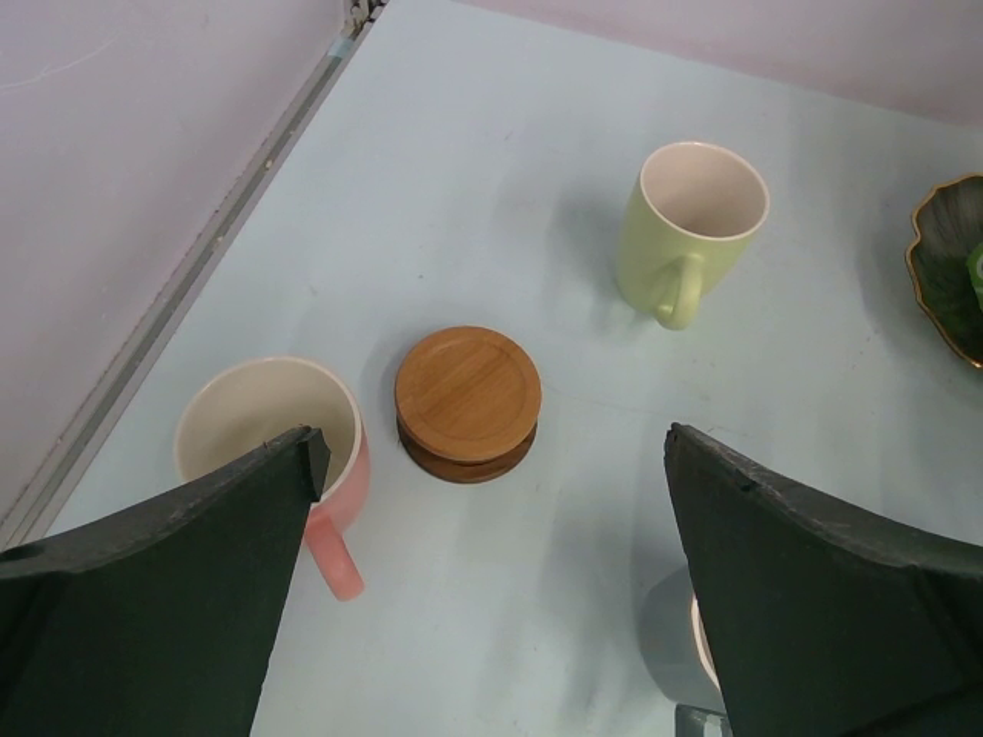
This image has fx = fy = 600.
(1) If a vertical line is drawn on the image halfway between the pink mug at (261, 398) and the yellow-green mug at (698, 206), is the yellow-green mug at (698, 206) to its left or right?
Solution: right
(2) If the pink mug at (261, 398) and the yellow-green mug at (698, 206) swapped places, on which side of the pink mug at (261, 398) would the yellow-green mug at (698, 206) then be in the image, left or right?
Solution: left
(3) If the robot must leave behind whichever item appears nearer the bottom of the photo, which of the yellow-green mug at (698, 206) or the pink mug at (261, 398) does it take?
Solution: the yellow-green mug
(4) Ranked by vertical place in the image, with rank 1 nearest the top edge, which of the yellow-green mug at (698, 206) or the pink mug at (261, 398) has the lower-numbered rank?
Solution: the yellow-green mug
